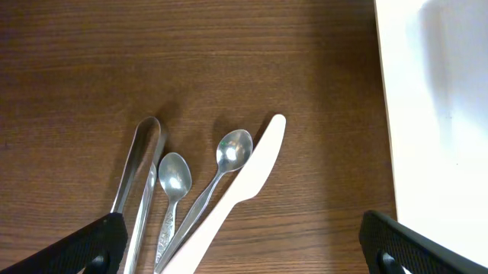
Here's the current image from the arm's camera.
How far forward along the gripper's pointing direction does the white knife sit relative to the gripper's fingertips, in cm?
around 10 centimeters
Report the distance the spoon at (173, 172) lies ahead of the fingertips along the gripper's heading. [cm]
around 9 centimeters
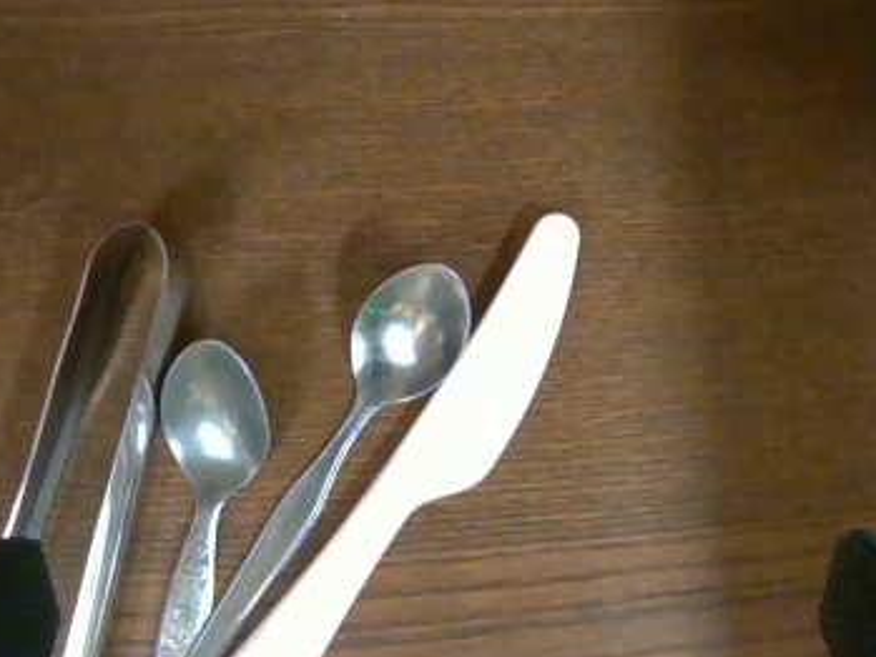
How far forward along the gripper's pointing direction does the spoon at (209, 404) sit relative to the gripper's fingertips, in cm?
around 9 centimeters
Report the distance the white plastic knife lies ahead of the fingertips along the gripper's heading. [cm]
around 10 centimeters
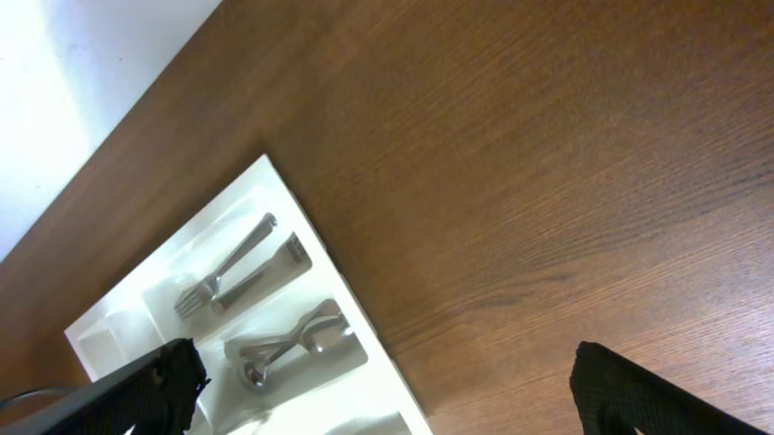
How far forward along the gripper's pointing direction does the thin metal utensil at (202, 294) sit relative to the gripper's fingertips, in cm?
around 32 centimeters
